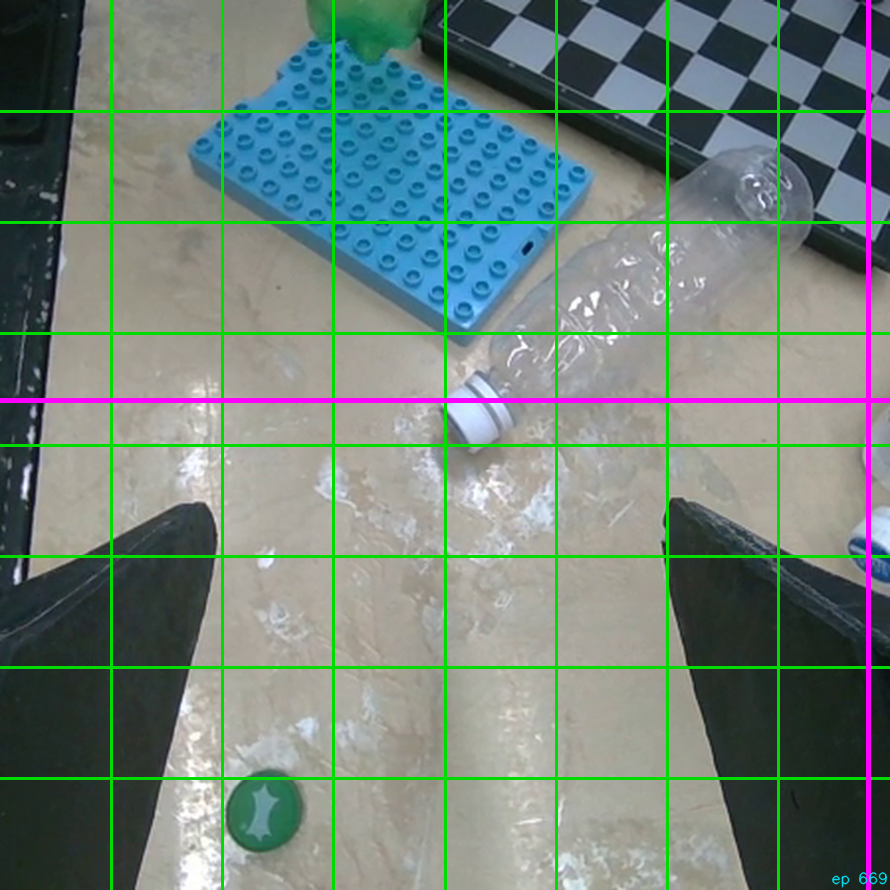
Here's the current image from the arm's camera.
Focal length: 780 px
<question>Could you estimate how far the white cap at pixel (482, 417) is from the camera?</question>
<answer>It's roughly 35.7 cm from the lens.</answer>
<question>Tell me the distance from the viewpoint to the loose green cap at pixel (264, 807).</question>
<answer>It's roughly 30.7 cm from the lens.</answer>
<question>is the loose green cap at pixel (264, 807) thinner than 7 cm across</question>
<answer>Yep.</answer>
